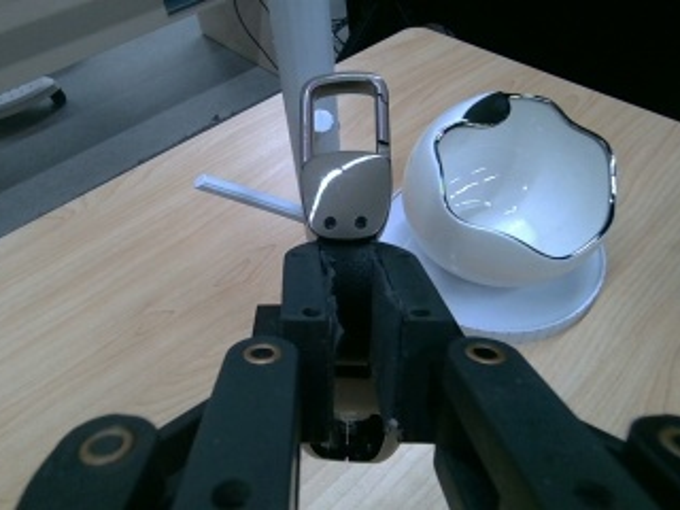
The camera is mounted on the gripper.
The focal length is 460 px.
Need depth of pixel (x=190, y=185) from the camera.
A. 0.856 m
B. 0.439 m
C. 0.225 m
B
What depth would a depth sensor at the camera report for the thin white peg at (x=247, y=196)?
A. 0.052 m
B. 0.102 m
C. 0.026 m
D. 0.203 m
D
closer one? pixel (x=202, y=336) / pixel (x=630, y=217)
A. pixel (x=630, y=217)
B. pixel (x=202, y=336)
B
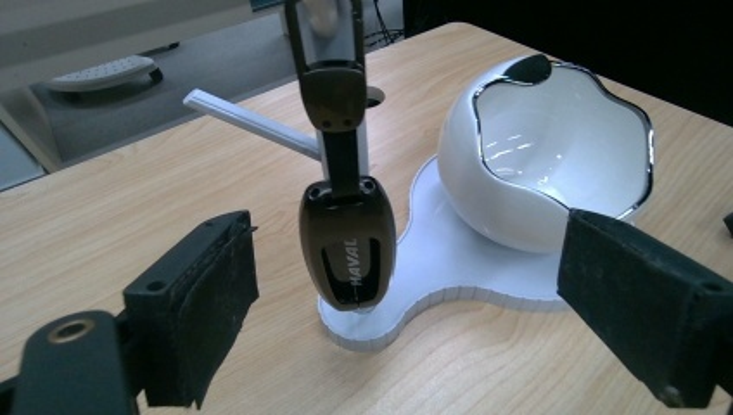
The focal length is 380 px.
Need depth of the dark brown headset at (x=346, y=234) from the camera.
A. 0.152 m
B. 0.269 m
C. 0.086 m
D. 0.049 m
A
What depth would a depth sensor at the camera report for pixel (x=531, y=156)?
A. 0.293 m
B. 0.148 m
A
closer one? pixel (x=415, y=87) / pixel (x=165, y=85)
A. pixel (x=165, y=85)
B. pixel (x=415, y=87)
B
